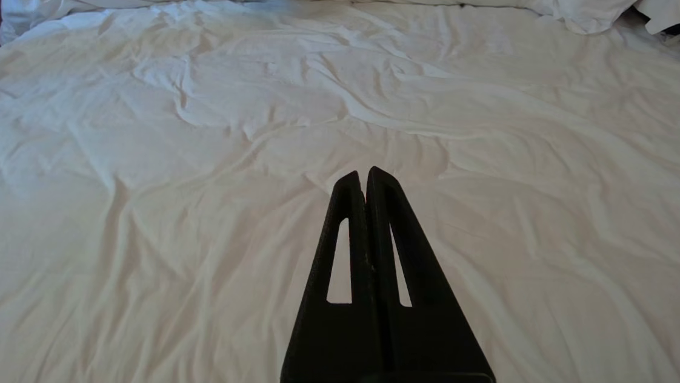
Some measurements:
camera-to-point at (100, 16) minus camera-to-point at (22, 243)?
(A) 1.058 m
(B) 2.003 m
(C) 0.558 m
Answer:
(C)
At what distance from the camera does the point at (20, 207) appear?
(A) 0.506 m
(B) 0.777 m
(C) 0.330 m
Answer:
(A)
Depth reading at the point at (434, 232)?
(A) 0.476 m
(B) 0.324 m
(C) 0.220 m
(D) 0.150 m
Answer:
(A)
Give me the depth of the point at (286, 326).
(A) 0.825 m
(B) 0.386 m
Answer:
(B)
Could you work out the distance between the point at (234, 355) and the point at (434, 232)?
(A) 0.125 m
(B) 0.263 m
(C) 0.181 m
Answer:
(B)
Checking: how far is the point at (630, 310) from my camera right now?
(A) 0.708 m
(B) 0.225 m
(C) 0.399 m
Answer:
(C)
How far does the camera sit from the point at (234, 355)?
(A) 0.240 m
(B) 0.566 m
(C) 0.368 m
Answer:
(C)
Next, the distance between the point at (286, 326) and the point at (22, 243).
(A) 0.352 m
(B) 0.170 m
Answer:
(A)
